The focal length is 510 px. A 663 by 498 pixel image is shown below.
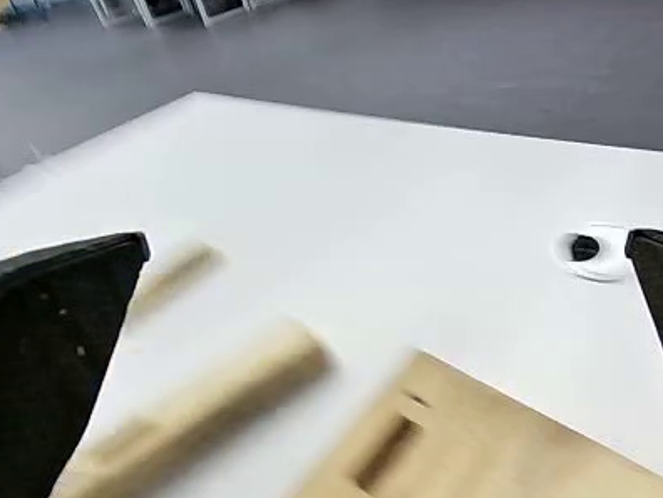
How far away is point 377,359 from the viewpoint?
295 mm

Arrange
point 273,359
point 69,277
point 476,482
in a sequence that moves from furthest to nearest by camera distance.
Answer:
point 273,359
point 476,482
point 69,277

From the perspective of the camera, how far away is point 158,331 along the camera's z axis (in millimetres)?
373

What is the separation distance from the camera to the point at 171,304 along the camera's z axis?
395mm

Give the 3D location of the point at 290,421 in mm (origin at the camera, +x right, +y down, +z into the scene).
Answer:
(-21, 91, 279)

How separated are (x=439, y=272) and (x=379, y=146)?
0.216 meters

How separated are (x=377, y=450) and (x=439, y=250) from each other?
0.170 metres

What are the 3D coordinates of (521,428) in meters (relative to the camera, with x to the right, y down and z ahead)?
(0.077, 0.073, 0.206)

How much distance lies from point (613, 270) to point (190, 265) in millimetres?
306

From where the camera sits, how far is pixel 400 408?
0.232m

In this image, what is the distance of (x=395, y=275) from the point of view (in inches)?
13.71

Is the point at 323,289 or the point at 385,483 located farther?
the point at 323,289

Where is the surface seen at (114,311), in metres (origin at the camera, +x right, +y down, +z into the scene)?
(-0.037, 0.010, 0.090)

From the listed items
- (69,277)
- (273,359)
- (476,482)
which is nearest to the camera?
(69,277)

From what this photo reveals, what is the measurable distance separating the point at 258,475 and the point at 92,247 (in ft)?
0.677

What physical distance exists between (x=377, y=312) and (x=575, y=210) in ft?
0.528

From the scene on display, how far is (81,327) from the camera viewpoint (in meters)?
0.080

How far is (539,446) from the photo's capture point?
19.8 cm

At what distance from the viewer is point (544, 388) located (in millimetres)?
248

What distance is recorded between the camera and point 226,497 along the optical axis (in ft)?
0.842

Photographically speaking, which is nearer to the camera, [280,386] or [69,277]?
[69,277]

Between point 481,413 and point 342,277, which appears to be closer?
point 481,413
